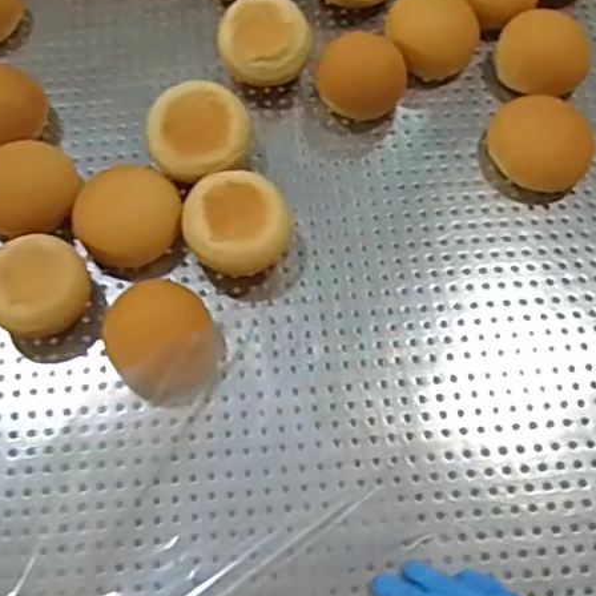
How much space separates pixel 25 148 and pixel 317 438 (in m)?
0.32

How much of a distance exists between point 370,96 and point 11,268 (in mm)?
327

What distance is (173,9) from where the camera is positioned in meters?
0.72

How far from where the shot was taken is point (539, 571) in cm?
51.1

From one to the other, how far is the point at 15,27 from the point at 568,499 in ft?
2.05

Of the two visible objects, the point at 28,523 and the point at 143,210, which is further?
the point at 143,210

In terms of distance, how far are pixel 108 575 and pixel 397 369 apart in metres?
0.25

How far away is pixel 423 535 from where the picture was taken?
517 mm

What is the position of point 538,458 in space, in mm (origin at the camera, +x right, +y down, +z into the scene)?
(172, 115, 548)

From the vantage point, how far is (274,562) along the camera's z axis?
50.8 centimetres

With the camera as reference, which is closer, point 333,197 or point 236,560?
point 236,560

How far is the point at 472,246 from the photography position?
61.6cm

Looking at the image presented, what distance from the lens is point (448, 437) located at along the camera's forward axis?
0.55 m

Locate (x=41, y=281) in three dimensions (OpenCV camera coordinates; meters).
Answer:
(-0.187, -0.012, 0.547)

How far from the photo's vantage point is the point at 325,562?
509 mm

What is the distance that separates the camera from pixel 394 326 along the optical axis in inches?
22.91

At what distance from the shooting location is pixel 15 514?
51.8 centimetres

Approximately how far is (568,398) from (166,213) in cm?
34.2

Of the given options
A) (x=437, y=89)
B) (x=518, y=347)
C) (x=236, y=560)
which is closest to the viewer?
(x=236, y=560)

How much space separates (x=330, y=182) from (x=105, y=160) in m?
0.20

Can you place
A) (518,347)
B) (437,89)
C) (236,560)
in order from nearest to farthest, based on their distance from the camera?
(236,560), (518,347), (437,89)

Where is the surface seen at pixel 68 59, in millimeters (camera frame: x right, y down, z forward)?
(-210, -218, 691)

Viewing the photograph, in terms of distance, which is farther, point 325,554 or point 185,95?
point 185,95
